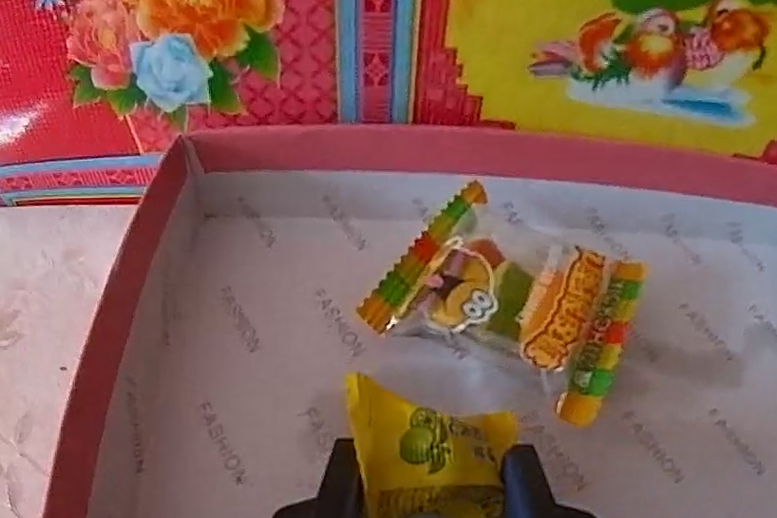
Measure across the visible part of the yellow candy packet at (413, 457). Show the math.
Physical span ≈ 2.9 cm
Edge pixels: (357, 454), (500, 464)
Span in the image = √((500 − 357)² + (464 − 454)²) = 143 px
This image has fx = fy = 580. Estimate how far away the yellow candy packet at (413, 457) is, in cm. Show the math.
Distance = focal length × physical span ÷ span in the image = 580 × 2.9 ÷ 143 = 11.8 cm
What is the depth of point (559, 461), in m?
0.133
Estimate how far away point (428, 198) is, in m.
0.165
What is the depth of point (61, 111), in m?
0.142
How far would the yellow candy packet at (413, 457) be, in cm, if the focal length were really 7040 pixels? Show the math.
Distance = focal length × physical span ÷ span in the image = 7040 × 2.9 ÷ 143 = 142.8 cm
